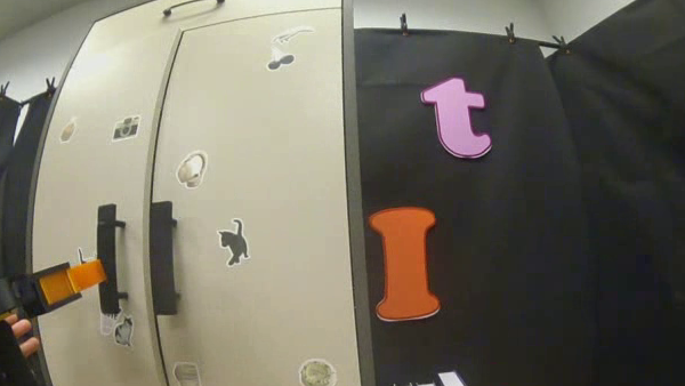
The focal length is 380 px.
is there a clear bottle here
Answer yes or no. no
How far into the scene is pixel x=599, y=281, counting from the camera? approximately 0.799 m
